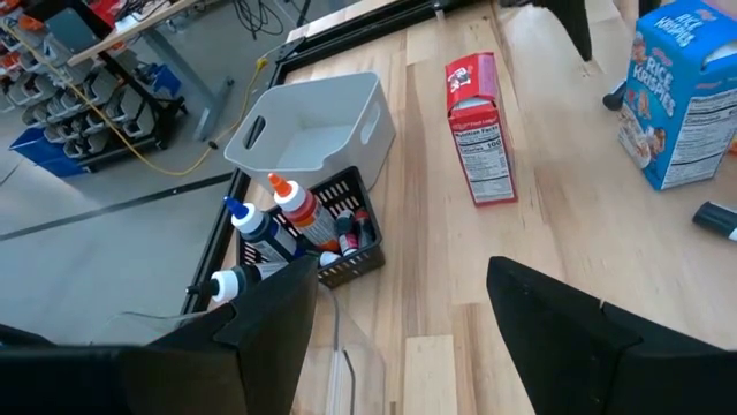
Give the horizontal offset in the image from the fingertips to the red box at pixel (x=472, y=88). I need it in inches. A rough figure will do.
Right 3 in.
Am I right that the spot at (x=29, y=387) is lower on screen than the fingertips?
Yes.
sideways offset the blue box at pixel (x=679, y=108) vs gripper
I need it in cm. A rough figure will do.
Right 20 cm.
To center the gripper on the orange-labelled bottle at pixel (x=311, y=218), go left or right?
Left.
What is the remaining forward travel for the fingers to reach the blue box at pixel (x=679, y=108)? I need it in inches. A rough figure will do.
Around 6 in.
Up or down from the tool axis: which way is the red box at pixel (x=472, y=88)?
Up.
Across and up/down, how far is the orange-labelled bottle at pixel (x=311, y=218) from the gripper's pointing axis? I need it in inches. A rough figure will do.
Left 3 in, then down 3 in.
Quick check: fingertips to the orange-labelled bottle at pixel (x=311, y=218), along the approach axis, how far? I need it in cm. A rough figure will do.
Around 25 cm.
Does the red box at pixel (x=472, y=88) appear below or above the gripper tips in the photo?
Above.
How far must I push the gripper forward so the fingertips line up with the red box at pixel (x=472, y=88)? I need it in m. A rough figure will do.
Around 0.20 m.
